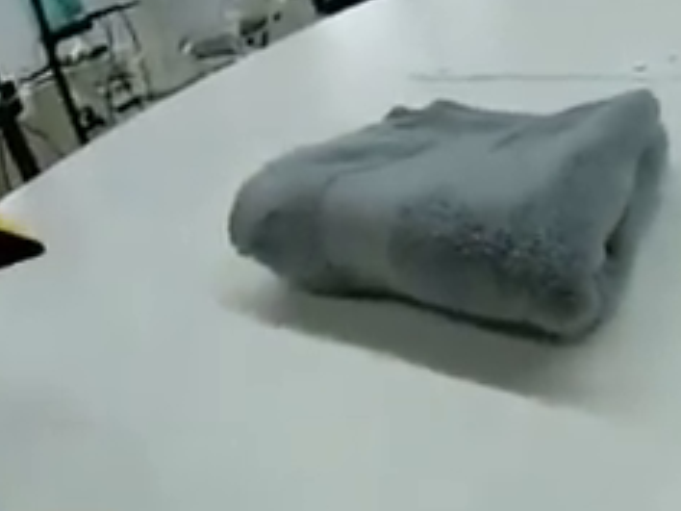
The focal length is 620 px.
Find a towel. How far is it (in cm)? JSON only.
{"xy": [460, 203], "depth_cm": 24.5}
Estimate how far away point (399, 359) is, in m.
0.258
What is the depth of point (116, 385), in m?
0.286
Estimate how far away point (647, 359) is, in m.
0.224
